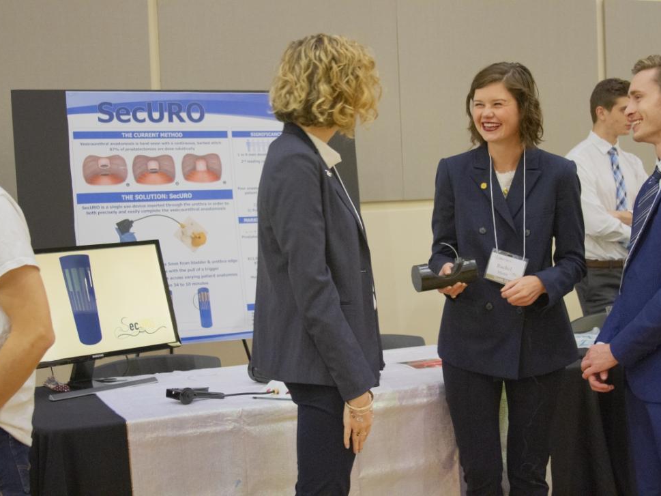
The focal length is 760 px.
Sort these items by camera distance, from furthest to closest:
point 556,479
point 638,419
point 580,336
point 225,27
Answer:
1. point 225,27
2. point 580,336
3. point 556,479
4. point 638,419

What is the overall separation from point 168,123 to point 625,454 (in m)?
2.40

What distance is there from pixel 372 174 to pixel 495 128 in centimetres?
231

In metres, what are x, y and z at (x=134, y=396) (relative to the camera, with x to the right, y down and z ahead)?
(-0.61, 0.46, 2.37)

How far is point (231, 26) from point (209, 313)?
161cm

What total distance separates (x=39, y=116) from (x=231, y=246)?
1024mm

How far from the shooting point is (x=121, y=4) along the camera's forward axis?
395cm

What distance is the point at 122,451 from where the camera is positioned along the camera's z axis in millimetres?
2063

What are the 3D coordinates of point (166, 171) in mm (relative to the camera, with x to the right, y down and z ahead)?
(-763, -356, 3562)

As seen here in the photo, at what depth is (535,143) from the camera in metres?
2.25

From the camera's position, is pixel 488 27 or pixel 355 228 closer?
pixel 355 228

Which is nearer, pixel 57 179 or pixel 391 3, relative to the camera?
pixel 57 179

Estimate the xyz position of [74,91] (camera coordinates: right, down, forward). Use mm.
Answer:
(-1149, -703, 3428)

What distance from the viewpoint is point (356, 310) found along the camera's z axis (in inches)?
63.7

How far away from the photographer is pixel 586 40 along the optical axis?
16.3ft

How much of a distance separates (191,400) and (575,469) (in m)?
1.30

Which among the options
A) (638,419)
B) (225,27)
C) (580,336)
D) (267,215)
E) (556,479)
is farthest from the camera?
(225,27)

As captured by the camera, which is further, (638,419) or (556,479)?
(556,479)

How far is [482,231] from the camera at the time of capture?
2.18 metres

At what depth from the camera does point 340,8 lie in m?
4.36

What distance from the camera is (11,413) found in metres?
1.37

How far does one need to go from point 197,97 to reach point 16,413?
247 cm

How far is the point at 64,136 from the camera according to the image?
3409mm
